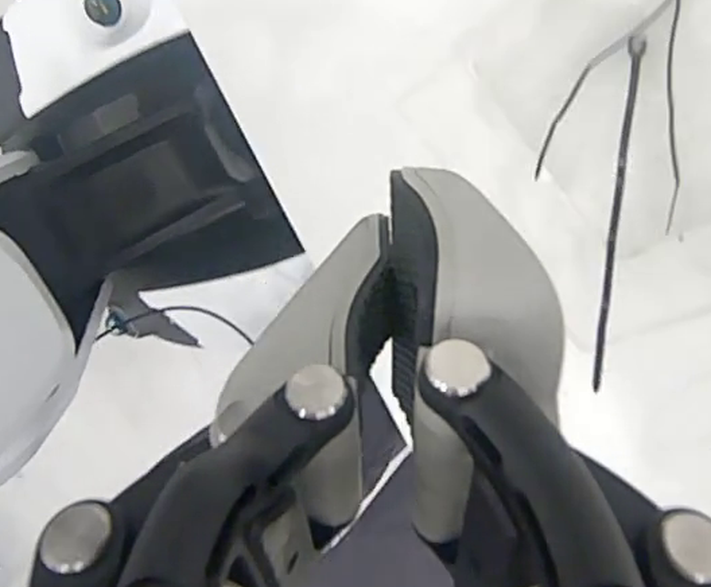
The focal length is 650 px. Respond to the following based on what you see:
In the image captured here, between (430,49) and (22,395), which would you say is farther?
(22,395)

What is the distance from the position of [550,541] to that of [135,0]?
73.8 centimetres

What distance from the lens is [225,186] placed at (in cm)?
87.7

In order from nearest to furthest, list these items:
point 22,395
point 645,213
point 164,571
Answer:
point 164,571, point 645,213, point 22,395

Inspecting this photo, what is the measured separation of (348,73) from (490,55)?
5.3 centimetres

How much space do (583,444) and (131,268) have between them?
2.616 ft

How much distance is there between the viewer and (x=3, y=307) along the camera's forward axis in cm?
50.3

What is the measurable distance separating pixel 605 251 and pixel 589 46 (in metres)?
0.069

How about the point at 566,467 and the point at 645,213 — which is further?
the point at 645,213

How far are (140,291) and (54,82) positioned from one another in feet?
1.024

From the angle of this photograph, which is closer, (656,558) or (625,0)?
(656,558)

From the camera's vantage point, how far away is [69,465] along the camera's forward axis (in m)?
2.893

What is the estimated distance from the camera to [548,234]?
22.1 centimetres

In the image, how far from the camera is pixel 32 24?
0.795 m

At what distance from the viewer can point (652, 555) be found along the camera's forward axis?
7.3 centimetres

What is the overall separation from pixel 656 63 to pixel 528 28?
0.037m

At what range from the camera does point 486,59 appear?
19.4 cm

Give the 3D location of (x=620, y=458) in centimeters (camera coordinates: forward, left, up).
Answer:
(26.6, -11.1, -6.6)

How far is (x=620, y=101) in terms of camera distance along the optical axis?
181 millimetres

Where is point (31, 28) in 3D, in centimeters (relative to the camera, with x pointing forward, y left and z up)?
(80.0, 41.2, 34.1)

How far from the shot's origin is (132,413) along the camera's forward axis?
229.7cm

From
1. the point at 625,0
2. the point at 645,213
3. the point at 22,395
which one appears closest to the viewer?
the point at 625,0

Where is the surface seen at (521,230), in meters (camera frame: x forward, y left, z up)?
(0.225, -0.062, 0.022)
